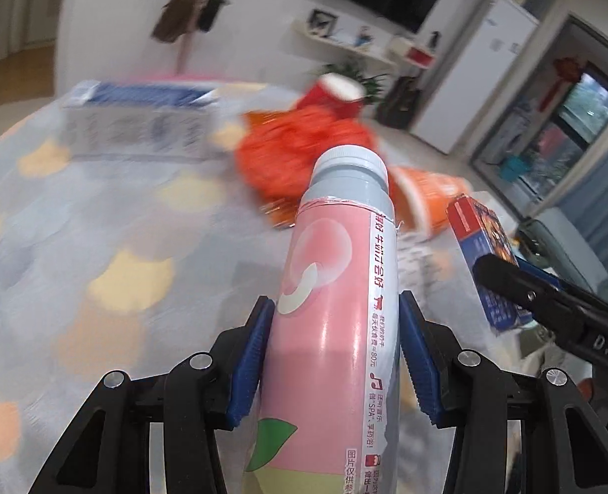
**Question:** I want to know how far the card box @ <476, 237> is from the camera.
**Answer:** 165 millimetres or so.

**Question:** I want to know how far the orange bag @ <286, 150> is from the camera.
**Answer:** 235 millimetres or so.

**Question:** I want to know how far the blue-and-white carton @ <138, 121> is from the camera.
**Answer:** 203 millimetres or so.

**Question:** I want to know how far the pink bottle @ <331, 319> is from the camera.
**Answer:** 93 millimetres or so.

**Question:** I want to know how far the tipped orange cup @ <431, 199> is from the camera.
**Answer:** 277 millimetres or so.

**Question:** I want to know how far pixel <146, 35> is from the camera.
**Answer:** 1164 millimetres or so.

